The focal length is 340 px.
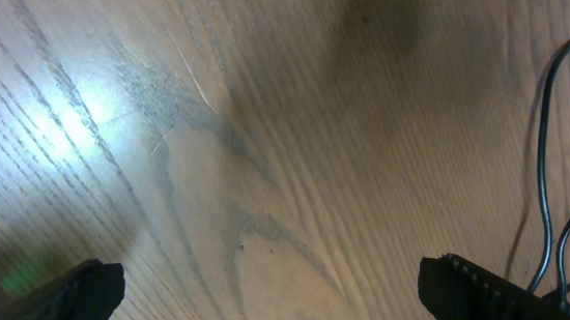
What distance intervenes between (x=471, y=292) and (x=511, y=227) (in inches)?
9.62

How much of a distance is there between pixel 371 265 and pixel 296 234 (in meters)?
0.066

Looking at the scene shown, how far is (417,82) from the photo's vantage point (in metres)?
0.225

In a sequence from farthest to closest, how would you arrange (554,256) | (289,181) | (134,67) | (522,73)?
(554,256) → (522,73) → (289,181) → (134,67)

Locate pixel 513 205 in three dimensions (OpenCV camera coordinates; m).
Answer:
(0.180, 0.036, 0.271)

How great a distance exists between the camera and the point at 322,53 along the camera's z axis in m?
0.205

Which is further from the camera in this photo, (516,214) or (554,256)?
(554,256)

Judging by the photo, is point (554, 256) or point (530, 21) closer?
point (530, 21)

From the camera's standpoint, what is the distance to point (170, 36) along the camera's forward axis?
0.183 metres

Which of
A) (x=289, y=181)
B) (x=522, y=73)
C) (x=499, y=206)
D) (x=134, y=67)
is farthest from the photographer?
(x=499, y=206)

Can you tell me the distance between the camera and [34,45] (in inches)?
6.65

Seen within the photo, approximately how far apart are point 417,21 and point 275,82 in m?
0.098

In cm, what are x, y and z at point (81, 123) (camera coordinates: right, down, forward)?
(-11.5, -2.0, 18.4)

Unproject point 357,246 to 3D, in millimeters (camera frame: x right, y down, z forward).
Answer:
(52, 63, 247)

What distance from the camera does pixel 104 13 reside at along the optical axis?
17.3 centimetres

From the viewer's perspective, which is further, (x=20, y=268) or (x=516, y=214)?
(x=516, y=214)

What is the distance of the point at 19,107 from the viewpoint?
0.174 meters

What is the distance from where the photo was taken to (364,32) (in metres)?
0.208

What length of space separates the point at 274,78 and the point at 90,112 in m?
0.106

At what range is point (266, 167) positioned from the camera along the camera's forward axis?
0.215 meters

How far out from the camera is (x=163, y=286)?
0.720ft

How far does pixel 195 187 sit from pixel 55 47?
0.108 meters

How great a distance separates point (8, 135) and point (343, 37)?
19.9 cm
